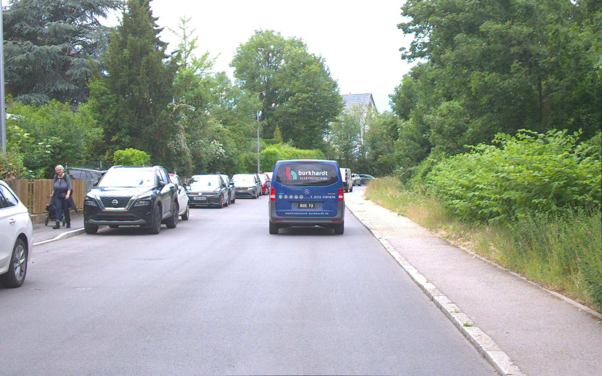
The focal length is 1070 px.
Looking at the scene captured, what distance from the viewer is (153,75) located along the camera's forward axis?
4843cm

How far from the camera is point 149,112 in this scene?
49.8 m

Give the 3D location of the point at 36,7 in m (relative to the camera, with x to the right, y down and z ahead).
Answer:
(-14.72, -9.81, 60.19)

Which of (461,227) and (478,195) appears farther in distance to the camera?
(461,227)

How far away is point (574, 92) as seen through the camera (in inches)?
1400

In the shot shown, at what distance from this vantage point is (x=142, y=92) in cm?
4968

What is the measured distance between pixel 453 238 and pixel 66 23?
41388 millimetres

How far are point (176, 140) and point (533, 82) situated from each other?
65.5ft

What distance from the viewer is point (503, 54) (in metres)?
35.7

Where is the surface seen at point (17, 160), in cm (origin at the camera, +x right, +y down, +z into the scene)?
(-697, -58, 2661)

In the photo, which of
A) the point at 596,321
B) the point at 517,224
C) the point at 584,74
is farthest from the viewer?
the point at 584,74

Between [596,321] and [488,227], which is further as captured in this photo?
[488,227]

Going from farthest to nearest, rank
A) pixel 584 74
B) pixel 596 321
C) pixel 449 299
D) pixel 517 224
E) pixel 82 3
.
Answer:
1. pixel 82 3
2. pixel 584 74
3. pixel 517 224
4. pixel 449 299
5. pixel 596 321

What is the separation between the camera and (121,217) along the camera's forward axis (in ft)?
84.7

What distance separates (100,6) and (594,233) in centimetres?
5369

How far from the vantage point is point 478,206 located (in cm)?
2125

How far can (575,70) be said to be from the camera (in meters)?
34.2

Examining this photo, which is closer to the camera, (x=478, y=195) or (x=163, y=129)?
(x=478, y=195)

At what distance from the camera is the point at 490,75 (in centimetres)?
3508

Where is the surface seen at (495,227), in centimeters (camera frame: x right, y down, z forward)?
(369, 81, 2018)

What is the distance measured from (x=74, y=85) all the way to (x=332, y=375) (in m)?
53.5

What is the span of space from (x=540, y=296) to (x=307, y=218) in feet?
42.7

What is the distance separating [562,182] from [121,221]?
13436 millimetres
